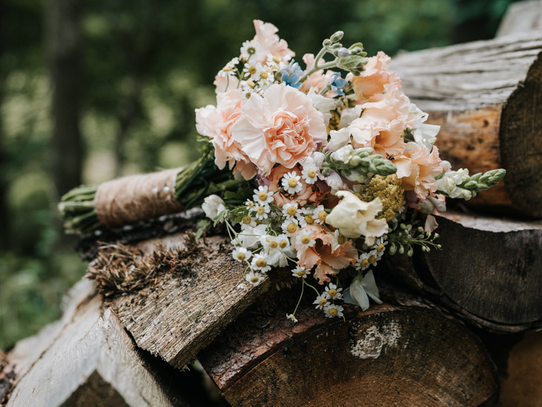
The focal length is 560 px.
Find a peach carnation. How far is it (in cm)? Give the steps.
Location: (278, 128)
Edge pixels: (235, 141), (322, 115)
Size in pixels = √((322 − 235)² + (141 − 115)²) = 91 px
Physical size ≈ 6.7 cm
Depth = focal length × physical size ÷ size in pixels = 560 × 6.7 ÷ 91 = 41.2 cm
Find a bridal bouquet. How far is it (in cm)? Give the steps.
Location: (325, 165)
Edge pixels: (241, 47), (388, 254)
Size in pixels = √((388 − 241)² + (254 − 47)²) = 254 px
Physical size ≈ 19.2 cm
Depth = focal length × physical size ÷ size in pixels = 560 × 19.2 ÷ 254 = 42.3 cm
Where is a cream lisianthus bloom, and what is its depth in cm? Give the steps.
Location: (357, 218)
Edge pixels: (334, 207), (387, 231)
Size in pixels = √((387 − 334)² + (231 − 207)²) = 58 px
Physical size ≈ 4.0 cm
Depth = focal length × physical size ÷ size in pixels = 560 × 4.0 ÷ 58 = 38.6 cm
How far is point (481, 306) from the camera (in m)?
0.475
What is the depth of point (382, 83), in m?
0.458
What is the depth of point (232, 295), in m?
0.419
